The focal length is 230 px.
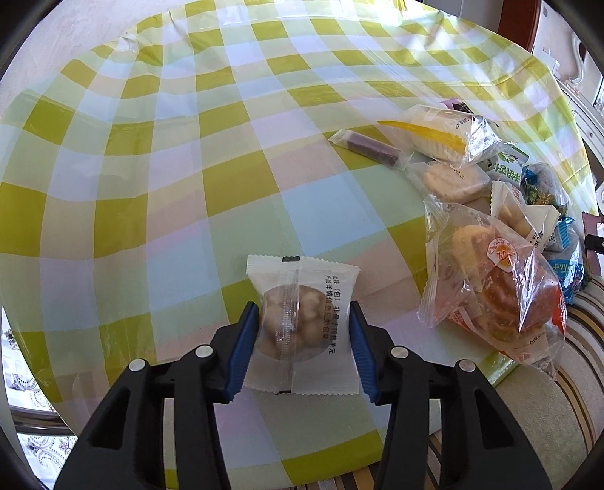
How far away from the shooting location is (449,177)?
147 mm

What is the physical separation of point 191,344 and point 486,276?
16.4 cm

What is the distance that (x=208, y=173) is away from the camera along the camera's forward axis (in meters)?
0.180

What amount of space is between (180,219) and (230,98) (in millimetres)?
184

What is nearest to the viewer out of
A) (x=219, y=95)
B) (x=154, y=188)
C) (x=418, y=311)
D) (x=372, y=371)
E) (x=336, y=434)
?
(x=372, y=371)

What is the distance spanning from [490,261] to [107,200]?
27.8cm

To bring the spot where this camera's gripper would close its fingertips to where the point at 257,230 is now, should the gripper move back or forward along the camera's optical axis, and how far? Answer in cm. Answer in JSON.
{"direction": "forward", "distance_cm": 2.3}

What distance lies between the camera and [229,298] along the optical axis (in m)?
0.133

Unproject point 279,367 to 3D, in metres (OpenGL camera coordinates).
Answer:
(-0.011, -0.057, -0.103)

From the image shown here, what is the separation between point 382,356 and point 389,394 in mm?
16

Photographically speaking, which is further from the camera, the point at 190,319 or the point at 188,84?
the point at 188,84

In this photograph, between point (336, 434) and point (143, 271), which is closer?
point (336, 434)

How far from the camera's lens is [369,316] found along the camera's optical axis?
0.125 meters

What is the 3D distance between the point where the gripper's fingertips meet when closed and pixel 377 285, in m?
0.047

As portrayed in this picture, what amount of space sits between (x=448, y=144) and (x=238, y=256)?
167mm

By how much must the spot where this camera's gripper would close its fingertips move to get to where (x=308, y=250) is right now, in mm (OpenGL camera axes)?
(4, 35, -14)

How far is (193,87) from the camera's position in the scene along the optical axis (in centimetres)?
24.1

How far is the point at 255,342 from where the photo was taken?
106 millimetres

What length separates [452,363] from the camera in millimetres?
108

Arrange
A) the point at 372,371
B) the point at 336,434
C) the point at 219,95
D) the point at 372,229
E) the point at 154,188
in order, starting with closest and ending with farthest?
1. the point at 372,371
2. the point at 336,434
3. the point at 372,229
4. the point at 154,188
5. the point at 219,95

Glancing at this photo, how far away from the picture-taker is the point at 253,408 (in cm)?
10.4

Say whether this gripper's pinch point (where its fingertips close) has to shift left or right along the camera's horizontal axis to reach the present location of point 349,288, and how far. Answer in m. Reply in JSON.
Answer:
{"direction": "right", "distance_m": 0.024}

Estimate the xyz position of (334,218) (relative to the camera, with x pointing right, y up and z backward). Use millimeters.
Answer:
(21, 22, -154)

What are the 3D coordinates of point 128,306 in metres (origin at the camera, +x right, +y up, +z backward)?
(-0.125, -0.040, -0.128)

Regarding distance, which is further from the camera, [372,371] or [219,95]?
[219,95]

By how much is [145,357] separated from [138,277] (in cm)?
5.9

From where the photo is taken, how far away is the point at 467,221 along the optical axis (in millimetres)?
100
